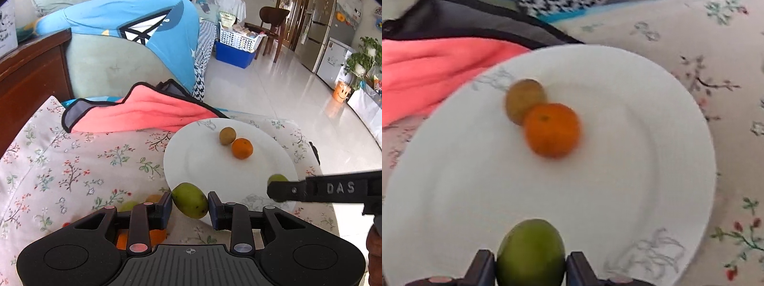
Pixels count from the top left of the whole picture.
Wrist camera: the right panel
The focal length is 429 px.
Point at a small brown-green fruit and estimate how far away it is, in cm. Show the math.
Pixel: (525, 100)
Edge pixels: (506, 114), (540, 83)
Apparent size = √((540 − 506)² + (114 − 83)²) = 46 px
Real size ≈ 2.8 cm
Distance = focal length × real size / apparent size = 429 × 2.8 / 46 = 26.1 cm
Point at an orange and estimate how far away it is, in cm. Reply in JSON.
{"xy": [552, 129], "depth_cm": 23.6}
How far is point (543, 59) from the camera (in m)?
0.29
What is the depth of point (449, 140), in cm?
29.0
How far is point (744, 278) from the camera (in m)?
0.17
